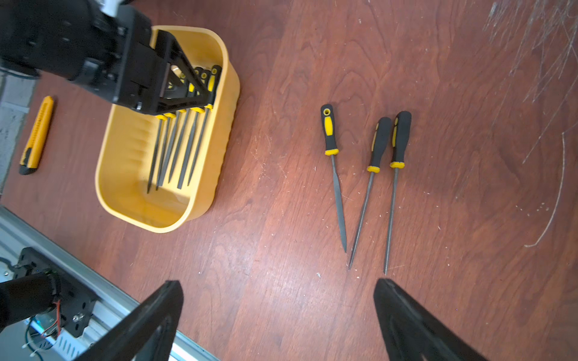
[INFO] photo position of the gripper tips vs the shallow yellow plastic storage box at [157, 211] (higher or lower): lower
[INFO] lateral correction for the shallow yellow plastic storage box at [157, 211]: left
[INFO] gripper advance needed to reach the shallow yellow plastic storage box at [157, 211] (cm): 18
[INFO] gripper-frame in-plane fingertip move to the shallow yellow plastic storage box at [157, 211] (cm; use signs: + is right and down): [-18, 9]
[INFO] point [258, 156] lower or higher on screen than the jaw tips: higher
